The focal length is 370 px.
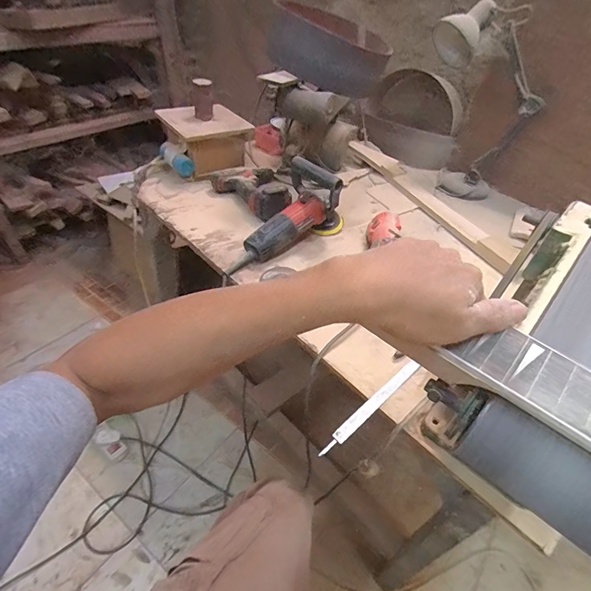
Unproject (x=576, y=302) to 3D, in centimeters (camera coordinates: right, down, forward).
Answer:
(26.4, 0.7, 34.0)

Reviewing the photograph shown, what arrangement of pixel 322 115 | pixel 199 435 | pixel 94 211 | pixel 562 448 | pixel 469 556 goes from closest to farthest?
pixel 562 448 < pixel 322 115 < pixel 469 556 < pixel 199 435 < pixel 94 211

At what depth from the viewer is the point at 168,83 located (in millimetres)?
1841

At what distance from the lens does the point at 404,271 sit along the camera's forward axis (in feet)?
0.84

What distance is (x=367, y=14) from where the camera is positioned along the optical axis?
1.24 meters

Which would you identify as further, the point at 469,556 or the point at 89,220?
the point at 89,220

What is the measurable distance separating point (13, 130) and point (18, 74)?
8.39 inches

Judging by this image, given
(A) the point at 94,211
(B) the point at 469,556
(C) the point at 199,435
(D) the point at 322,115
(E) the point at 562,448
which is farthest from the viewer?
(A) the point at 94,211

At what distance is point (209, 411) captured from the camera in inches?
50.78

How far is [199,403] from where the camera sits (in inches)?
51.41

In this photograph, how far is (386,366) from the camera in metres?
0.61

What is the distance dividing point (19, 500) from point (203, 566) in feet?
1.28

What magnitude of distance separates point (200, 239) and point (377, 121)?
2.471ft

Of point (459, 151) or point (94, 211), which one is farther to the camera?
point (94, 211)

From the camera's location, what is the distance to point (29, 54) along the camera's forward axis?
4.559 ft

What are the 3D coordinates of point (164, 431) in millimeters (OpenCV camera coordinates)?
(-425, 445, 1205)

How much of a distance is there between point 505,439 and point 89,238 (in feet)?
7.02

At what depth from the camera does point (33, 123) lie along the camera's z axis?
152.3 centimetres

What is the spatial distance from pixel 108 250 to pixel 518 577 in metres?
1.99

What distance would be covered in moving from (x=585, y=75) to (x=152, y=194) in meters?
1.06

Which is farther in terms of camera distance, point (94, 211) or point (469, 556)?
point (94, 211)

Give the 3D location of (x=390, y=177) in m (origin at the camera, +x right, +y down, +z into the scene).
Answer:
(0.284, -0.353, 1.104)

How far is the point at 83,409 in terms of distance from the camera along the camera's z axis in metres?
0.26
